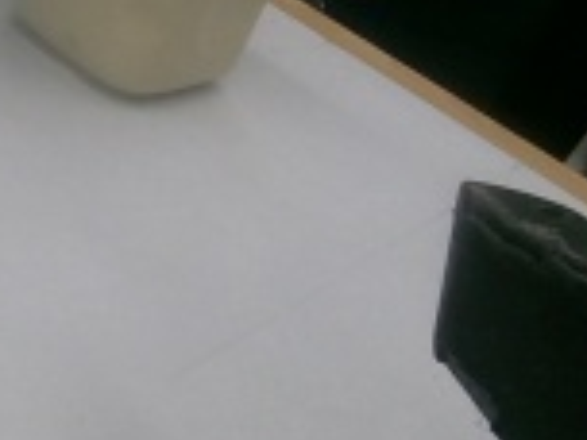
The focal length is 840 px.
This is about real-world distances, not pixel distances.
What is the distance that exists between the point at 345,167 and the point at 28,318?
18.2 cm

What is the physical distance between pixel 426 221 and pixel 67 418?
19.8 cm

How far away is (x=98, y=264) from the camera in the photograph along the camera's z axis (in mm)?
234

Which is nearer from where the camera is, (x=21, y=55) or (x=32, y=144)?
(x=32, y=144)

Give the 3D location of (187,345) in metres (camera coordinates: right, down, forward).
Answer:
(-0.029, 0.034, 0.225)

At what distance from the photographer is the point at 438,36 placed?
183.7 cm

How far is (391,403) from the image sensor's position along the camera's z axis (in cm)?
24.6

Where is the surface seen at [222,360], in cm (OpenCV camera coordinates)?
(-2.0, 3.8, 22.7)

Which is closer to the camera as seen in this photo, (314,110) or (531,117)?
(314,110)

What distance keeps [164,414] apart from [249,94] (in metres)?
0.203

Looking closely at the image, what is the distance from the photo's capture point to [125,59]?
0.308 meters

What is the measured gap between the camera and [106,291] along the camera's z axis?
0.744 feet

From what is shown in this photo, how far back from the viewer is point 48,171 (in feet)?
0.853

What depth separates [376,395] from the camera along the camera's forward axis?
246mm

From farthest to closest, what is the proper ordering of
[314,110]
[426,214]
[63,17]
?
[314,110], [426,214], [63,17]

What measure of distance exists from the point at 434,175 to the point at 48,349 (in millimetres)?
230

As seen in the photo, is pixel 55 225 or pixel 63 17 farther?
pixel 63 17

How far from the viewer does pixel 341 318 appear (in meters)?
0.269

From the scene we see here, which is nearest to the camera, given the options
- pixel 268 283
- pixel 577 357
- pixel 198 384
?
pixel 577 357

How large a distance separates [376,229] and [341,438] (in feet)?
0.379

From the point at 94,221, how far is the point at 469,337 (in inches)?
6.66

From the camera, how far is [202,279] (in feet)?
0.824

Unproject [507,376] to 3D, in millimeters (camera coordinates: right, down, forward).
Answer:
(22, 16, 95)
